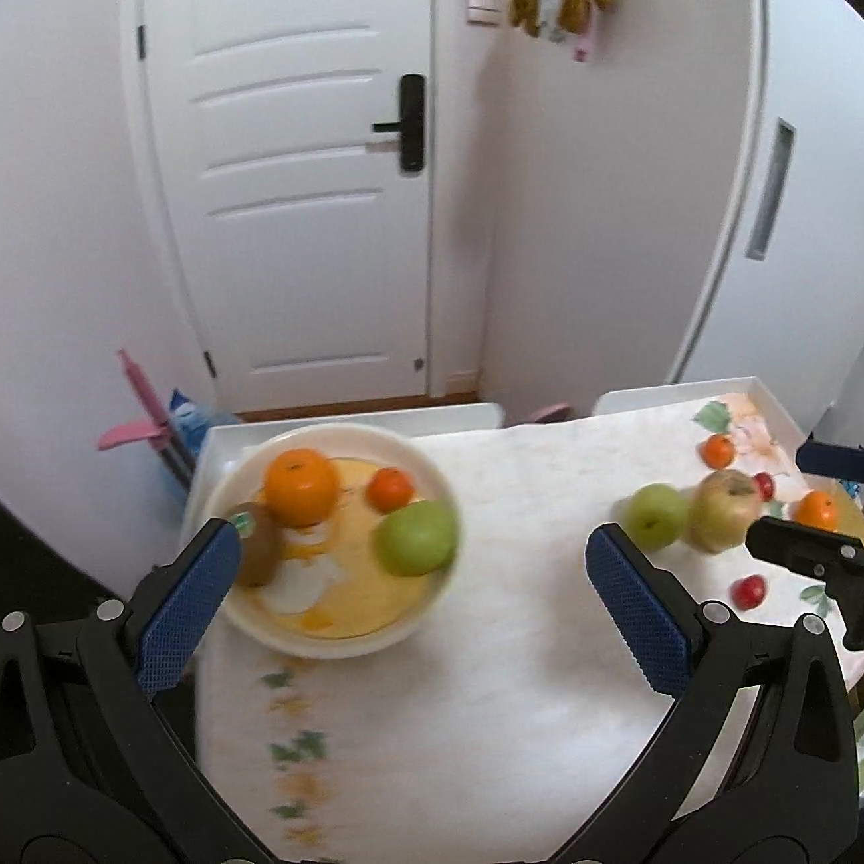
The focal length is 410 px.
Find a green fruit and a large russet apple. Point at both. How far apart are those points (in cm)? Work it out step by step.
Green fruit: at (416, 541), depth ≈ 25.4 cm
Large russet apple: at (726, 505), depth ≈ 25.5 cm
Difference in the image plane ≈ 25.0 cm
Depth difference = 25.5 − 25.4 = 0.1 cm
Straight-line distance = √(difference in the image plane² + depth difference²) = √(25.0² + 0.1²) = 25.0 cm
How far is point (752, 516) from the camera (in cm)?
24.2
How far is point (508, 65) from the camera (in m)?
0.751
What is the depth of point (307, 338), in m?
1.279
